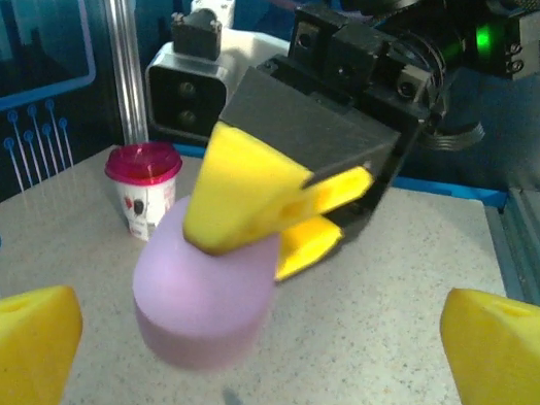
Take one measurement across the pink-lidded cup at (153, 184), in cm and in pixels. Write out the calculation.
Real size ≈ 7.8 cm
Endpoints: (120, 199), (177, 175)
Apparent size = √((177 − 120)² + (199 − 175)²) = 62 px
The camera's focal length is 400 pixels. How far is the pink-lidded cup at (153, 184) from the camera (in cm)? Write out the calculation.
Depth = focal length × real size / apparent size = 400 × 7.8 / 62 = 50.3 cm
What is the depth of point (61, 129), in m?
0.723
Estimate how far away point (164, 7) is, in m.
0.767
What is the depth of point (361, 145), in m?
0.128
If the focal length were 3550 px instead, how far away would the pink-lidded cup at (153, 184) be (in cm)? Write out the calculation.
Depth = focal length × real size / apparent size = 3550 × 7.8 / 62 = 446.6 cm
